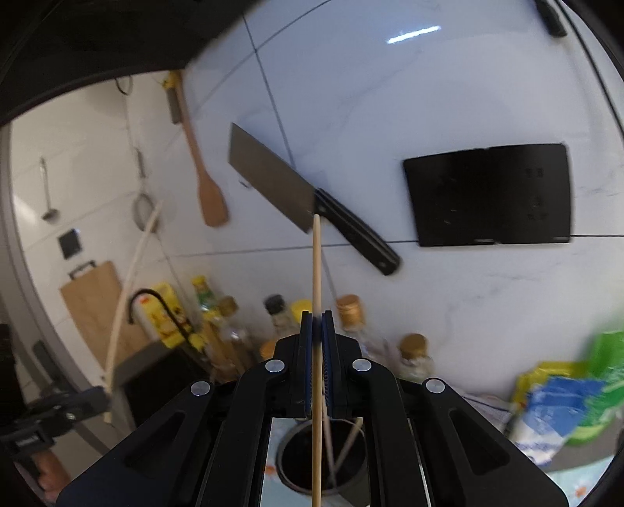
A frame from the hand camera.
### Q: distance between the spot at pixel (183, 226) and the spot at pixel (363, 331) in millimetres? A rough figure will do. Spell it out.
five hundred forty-nine millimetres

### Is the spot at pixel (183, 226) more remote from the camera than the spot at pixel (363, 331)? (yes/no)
yes

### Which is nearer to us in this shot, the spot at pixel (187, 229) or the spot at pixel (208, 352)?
the spot at pixel (208, 352)

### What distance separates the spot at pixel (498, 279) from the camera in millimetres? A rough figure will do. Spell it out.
one hundred ninety-three millimetres

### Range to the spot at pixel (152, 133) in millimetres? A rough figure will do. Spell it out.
five hundred twenty-two millimetres

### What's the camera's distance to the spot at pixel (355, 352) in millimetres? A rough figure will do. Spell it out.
eighty-nine millimetres

